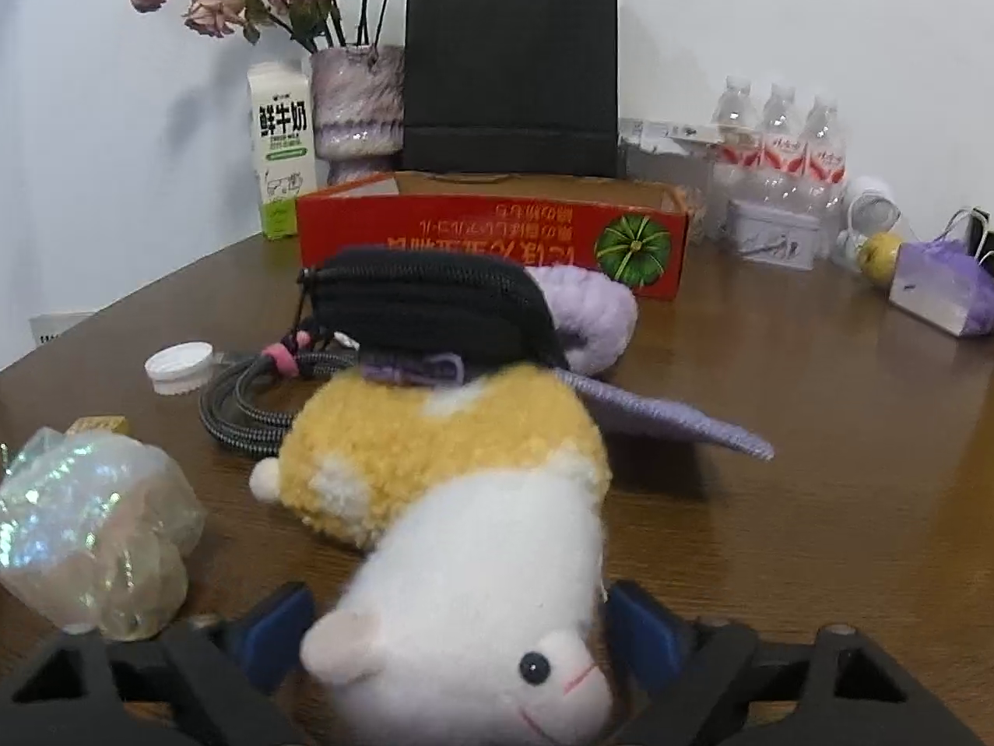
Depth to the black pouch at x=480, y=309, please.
6.0 in
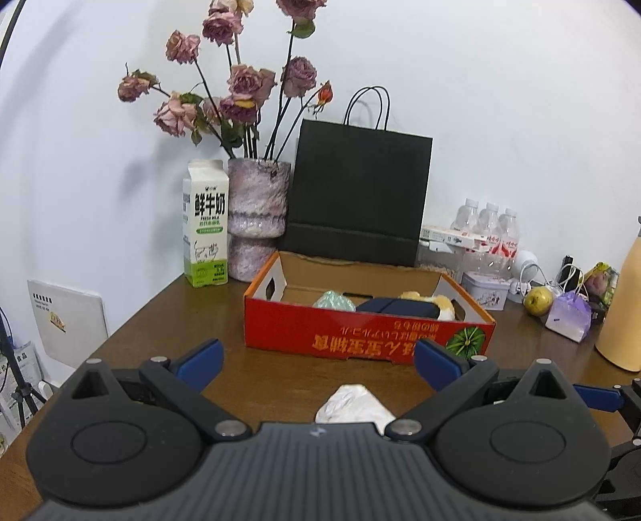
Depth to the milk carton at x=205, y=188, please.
18.9 in
